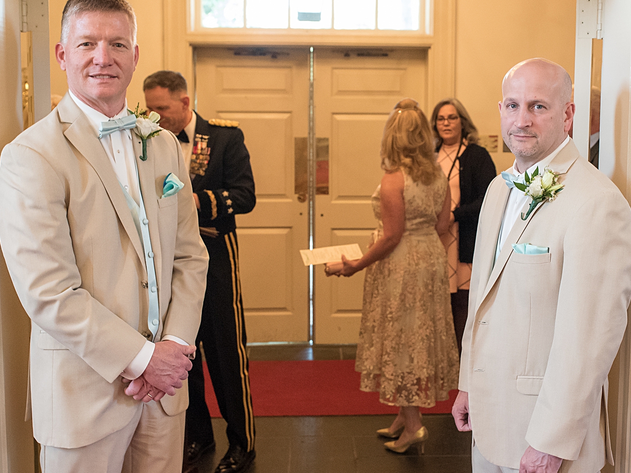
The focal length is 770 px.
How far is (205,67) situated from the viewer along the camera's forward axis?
18.9 ft

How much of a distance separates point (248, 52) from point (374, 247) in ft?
8.75

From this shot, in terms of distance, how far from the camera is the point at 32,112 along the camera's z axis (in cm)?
260

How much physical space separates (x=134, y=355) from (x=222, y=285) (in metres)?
1.60

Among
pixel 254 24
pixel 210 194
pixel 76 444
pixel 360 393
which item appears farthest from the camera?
pixel 254 24

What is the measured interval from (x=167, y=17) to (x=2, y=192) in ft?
13.1

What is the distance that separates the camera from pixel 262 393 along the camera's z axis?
481cm

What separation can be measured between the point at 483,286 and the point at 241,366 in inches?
69.8

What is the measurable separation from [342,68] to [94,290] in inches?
165

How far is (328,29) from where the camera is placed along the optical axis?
5649mm

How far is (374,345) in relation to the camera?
3672 mm

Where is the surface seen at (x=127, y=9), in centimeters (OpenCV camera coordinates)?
(-46, -56, 193)

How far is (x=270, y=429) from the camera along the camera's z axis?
418 centimetres

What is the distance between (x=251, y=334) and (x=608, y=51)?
13.9ft

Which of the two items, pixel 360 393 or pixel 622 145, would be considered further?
pixel 360 393

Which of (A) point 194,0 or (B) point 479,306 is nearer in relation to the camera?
(B) point 479,306

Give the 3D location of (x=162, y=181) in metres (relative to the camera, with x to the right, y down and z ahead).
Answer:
(-0.40, -0.14, 2.05)

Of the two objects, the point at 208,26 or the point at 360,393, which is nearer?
the point at 360,393

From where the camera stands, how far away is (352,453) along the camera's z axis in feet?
12.6

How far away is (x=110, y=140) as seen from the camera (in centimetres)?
196

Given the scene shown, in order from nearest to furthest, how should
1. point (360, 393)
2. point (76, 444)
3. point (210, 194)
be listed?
point (76, 444), point (210, 194), point (360, 393)

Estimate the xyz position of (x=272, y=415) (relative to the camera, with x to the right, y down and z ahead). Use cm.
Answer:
(-24, 101, 442)

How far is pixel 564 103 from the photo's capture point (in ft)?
6.22
